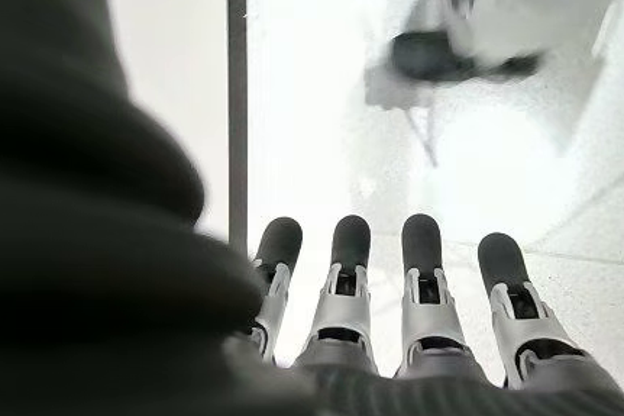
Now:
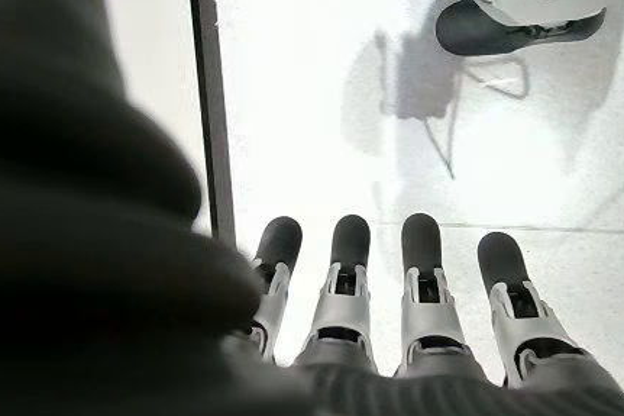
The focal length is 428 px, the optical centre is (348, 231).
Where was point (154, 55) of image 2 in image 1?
[188, 50]
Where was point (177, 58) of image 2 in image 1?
[210, 54]
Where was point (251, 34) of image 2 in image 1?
[282, 31]
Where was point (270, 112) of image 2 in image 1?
[295, 114]
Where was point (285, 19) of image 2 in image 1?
[320, 20]
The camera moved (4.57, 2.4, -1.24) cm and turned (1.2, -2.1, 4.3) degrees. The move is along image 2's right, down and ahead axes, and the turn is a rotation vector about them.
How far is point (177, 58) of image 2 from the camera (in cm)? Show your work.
Match in image 1: (210, 54)
Lens distortion: small
Corrected for the turn = (210, 54) rotated by (-1.2, 2.1, -4.3) degrees = (216, 76)
Shift in x = 216 - 177 = 39 px
Pixels from centre = 216 - 348 = -132 px
Depth = (focal length × move right - pixels from centre × move ahead) / shift = (428 × 4.57 - (-132) × (-1.24)) / 39 = (1955.96 - 163.68) / 39 = 1792.28 / 39 = 46.0 cm
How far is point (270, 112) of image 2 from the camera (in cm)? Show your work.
Match in image 1: (295, 114)
Lens distortion: small
Corrected for the turn = (295, 114) rotated by (-1.2, 2.1, -4.3) degrees = (303, 128)
Shift in x = 303 - 270 = 33 px
Pixels from centre = 303 - 348 = -45 px
Depth = (focal length × move right - pixels from centre × move ahead) / shift = (428 × 4.57 - (-45) × (-1.24)) / 33 = (1955.96 - 55.8) / 33 = 1900.16 / 33 = 57.6 cm
